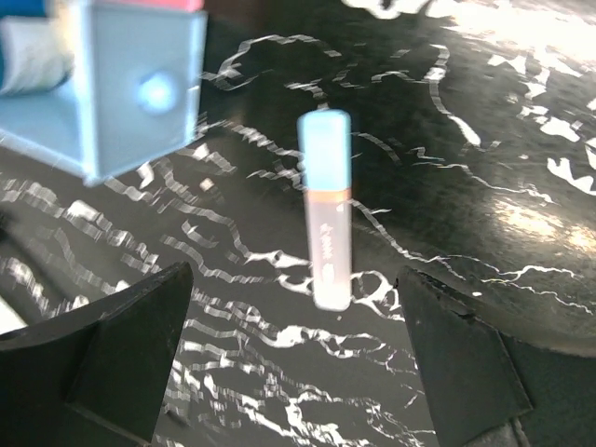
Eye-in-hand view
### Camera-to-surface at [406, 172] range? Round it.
19 cm

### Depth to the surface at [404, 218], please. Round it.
20 cm

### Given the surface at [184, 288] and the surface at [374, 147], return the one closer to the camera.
the surface at [184, 288]

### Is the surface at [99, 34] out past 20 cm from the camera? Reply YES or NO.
NO

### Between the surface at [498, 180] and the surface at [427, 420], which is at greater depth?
the surface at [427, 420]

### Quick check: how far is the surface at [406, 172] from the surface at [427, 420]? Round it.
18 cm

